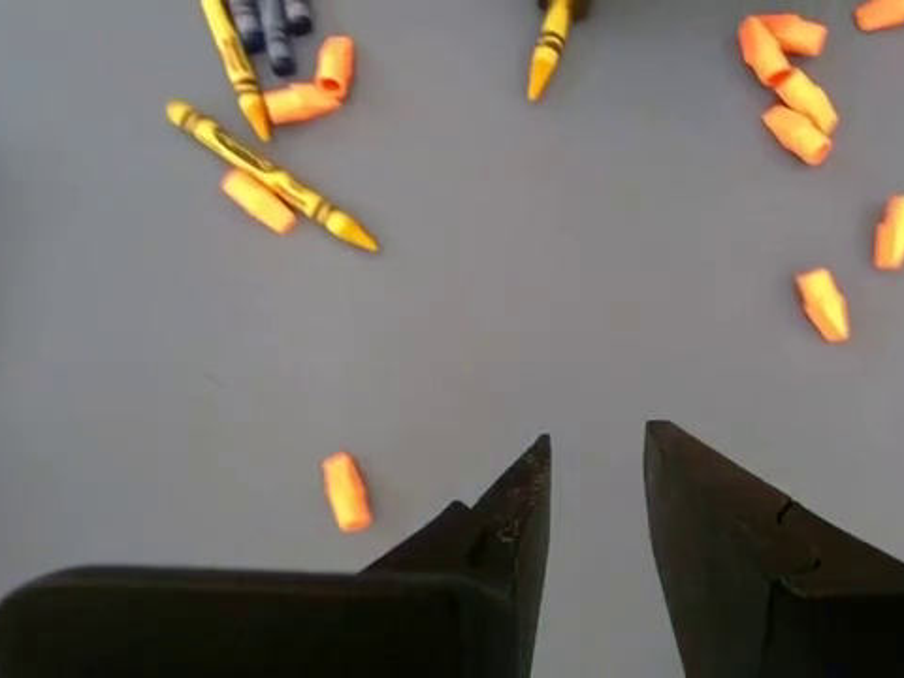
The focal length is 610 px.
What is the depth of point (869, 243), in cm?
21.9
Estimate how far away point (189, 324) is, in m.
0.22
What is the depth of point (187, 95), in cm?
22.8
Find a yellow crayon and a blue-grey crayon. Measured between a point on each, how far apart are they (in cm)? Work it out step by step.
Yellow crayon: pixel (300, 196), depth ≈ 21.6 cm
Blue-grey crayon: pixel (279, 48), depth ≈ 22.3 cm
Difference across the image ≈ 5.8 cm
Depth difference = 22.3 - 21.6 = 0.7 cm
Distance = √(difference across the image² + depth difference²) = √(5.8² + 0.7²) = 5.8 cm
